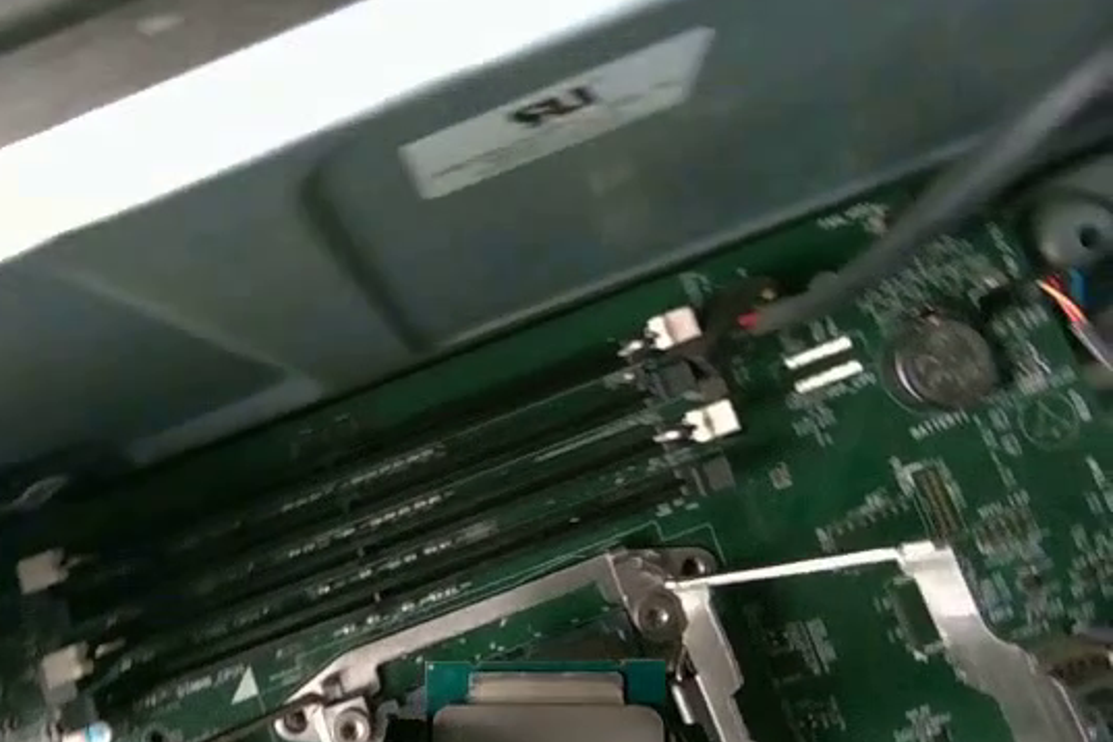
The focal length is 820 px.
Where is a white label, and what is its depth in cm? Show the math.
Position in the image: (571, 112)
Endpoints: (413, 175), (704, 59)
Size in pixels = sqrt((704 - 413)**2 + (175 - 59)**2) = 313 px
Actual size ~ 3.1 cm
Distance from the camera = focal length * actual size / size in pixels = 820 * 3.1 / 313 = 8.1 cm
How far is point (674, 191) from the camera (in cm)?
12.9
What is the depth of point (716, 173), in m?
0.127
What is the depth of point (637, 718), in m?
0.131
